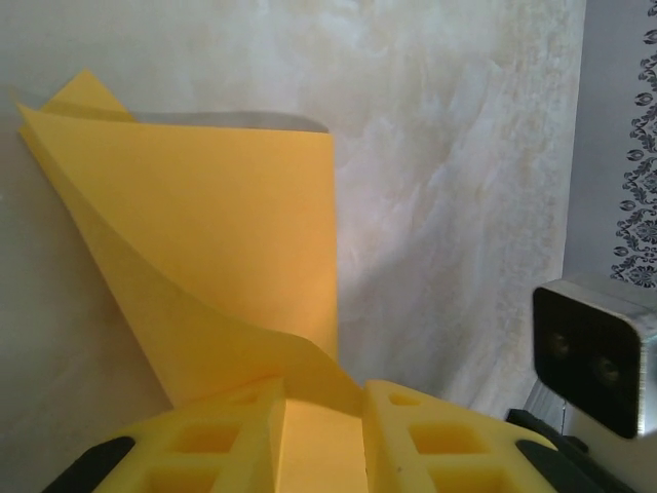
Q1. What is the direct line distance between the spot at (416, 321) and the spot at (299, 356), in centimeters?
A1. ~10.4 cm

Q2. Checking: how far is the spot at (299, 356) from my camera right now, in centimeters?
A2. ~9.5 cm

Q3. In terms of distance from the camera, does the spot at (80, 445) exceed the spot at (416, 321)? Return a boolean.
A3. false

